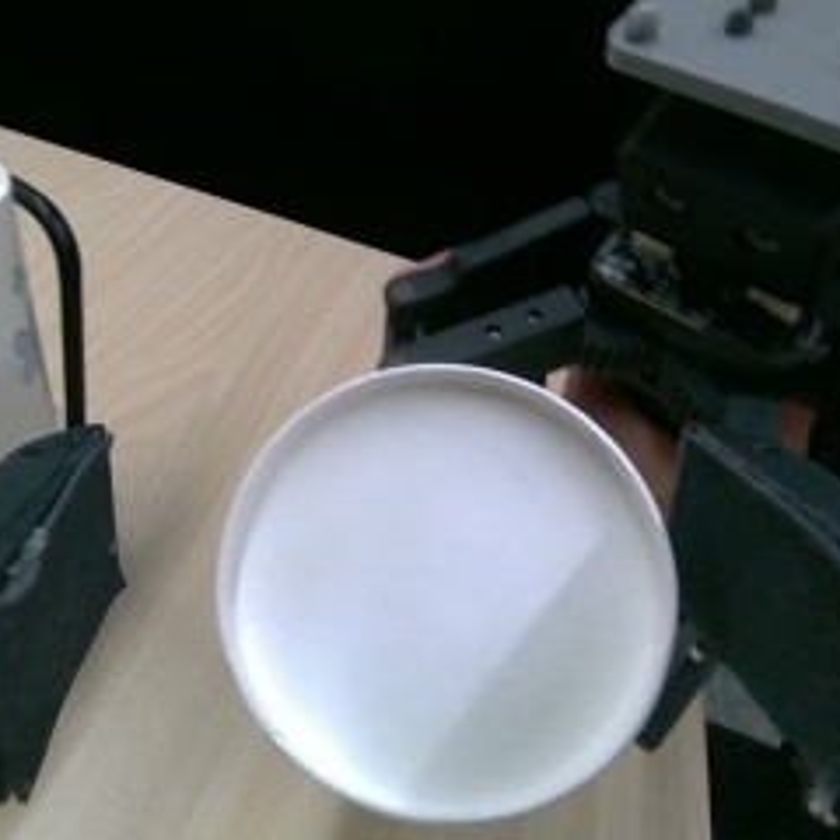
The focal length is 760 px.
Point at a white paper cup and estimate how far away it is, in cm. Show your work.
Pixel: (449, 600)
Edges: (218, 593), (673, 593)
Size in the image = 673 - 218 = 455 px
Actual size ≈ 5.5 cm
Distance from the camera = focal length * actual size / size in the image = 760 * 5.5 / 455 = 9.2 cm
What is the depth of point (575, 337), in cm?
17.4
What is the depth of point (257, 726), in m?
0.238
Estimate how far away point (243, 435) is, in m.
0.346
